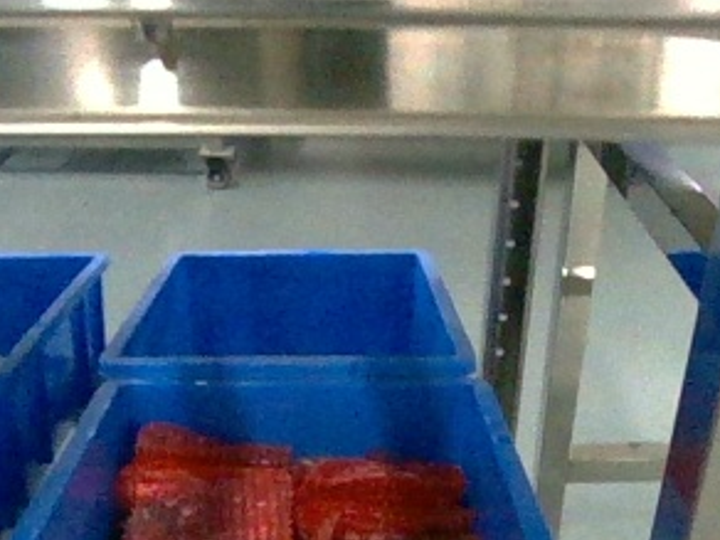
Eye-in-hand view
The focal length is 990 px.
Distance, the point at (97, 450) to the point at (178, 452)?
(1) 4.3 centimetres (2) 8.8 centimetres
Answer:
2
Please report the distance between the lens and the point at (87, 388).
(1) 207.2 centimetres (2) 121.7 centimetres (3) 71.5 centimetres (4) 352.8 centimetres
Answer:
2
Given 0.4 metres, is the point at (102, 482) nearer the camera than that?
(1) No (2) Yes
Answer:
1
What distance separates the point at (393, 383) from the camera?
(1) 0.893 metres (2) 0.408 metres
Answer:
1
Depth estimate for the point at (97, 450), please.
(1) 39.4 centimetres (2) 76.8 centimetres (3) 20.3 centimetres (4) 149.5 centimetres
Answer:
2
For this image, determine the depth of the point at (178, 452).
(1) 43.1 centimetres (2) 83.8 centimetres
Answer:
2
